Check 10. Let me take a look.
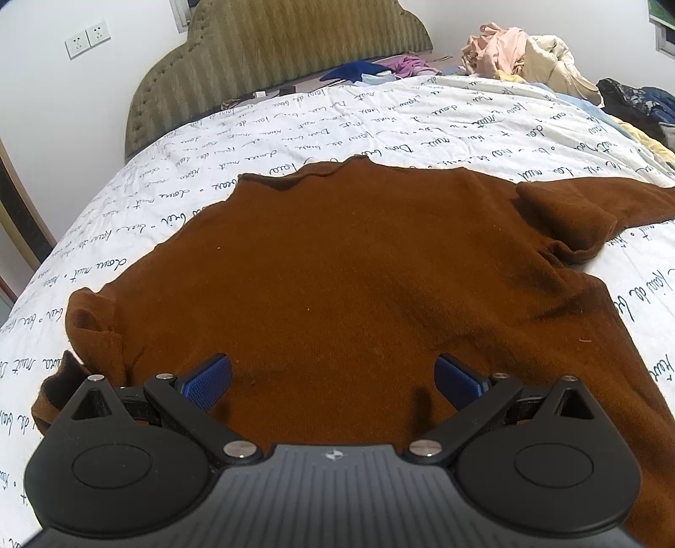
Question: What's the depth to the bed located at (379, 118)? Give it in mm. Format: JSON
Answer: {"value_mm": 518}

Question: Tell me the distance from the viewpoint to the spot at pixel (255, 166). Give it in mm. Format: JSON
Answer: {"value_mm": 433}

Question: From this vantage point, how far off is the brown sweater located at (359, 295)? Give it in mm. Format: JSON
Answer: {"value_mm": 226}

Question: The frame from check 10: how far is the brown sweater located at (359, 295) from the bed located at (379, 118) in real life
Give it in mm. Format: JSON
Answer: {"value_mm": 429}

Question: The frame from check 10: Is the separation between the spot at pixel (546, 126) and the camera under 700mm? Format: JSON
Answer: {"value": true}

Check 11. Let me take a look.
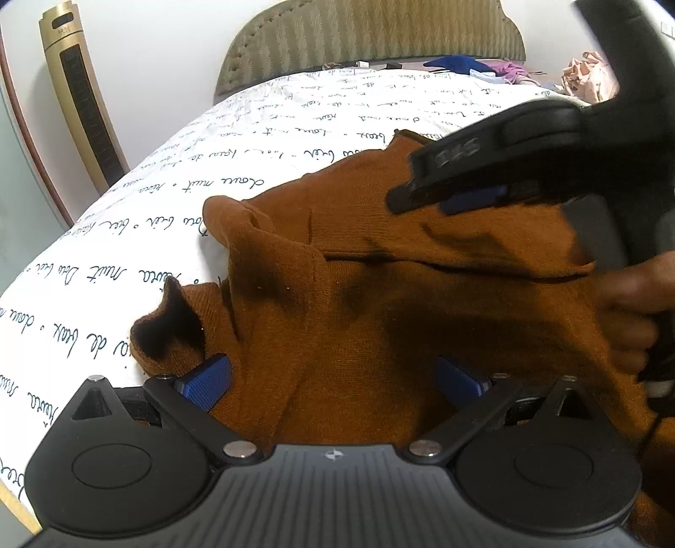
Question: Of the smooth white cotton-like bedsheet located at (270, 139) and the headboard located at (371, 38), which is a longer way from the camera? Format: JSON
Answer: {"value": "headboard"}

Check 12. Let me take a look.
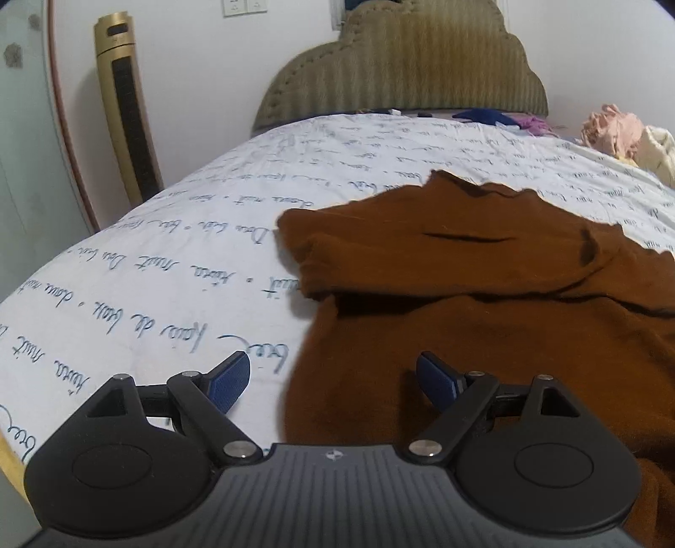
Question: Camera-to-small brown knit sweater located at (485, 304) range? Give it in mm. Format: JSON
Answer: {"value_mm": 210}

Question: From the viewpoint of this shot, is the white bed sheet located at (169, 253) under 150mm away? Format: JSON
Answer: {"value": false}

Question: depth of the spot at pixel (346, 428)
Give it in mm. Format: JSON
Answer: {"value_mm": 149}

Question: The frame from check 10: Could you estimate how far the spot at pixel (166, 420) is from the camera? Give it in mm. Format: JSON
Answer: {"value_mm": 74}

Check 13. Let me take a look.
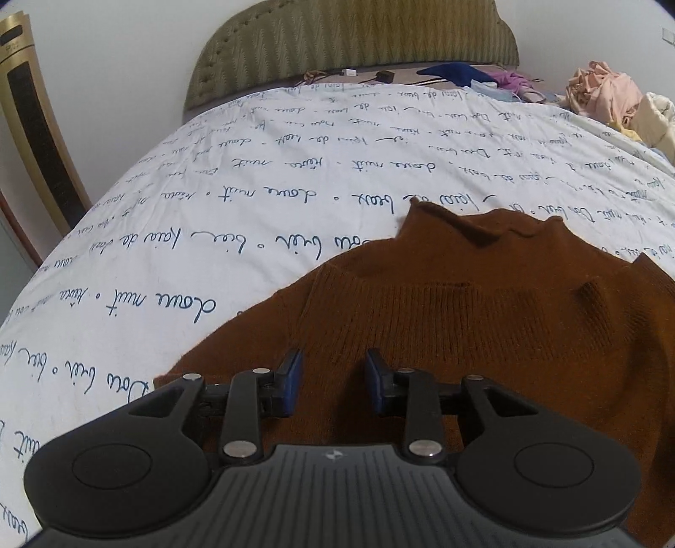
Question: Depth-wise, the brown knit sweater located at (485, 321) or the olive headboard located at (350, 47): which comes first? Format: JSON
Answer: {"value": "brown knit sweater"}

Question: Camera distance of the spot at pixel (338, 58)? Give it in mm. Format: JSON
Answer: {"value_mm": 1010}

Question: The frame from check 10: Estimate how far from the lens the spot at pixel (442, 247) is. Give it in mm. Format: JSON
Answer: {"value_mm": 248}

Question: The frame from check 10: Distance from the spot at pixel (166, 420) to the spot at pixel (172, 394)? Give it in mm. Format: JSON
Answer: {"value_mm": 9}

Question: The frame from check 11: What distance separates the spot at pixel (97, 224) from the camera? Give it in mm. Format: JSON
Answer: {"value_mm": 288}

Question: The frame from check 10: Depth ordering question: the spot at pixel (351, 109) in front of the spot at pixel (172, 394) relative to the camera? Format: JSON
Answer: {"value": false}

